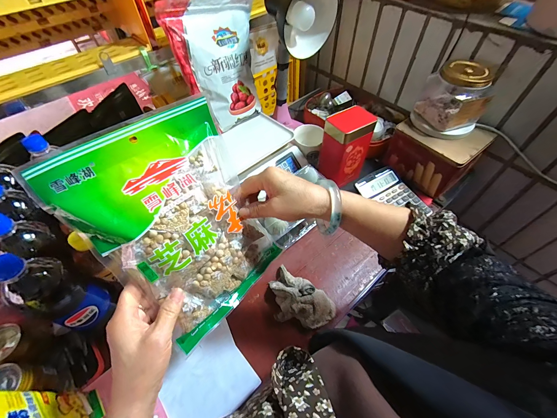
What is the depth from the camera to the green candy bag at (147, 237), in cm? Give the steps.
Edges: (42, 153), (216, 325)
Actual size across the line of sight ~ 27.9 cm
Size in the image = sqrt((216 - 42)**2 + (325 - 153)**2) = 245 px
Focal length ~ 250 px
Distance from the camera = focal length * actual size / size in the image = 250 * 27.9 / 245 = 28.5 cm
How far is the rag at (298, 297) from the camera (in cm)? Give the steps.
Edges: (268, 283), (328, 323)
Actual size across the line of sight ~ 13.6 cm
Size in the image = sqrt((328 - 268)**2 + (323 - 283)**2) = 72 px
Distance from the camera = focal length * actual size / size in the image = 250 * 13.6 / 72 = 47.2 cm
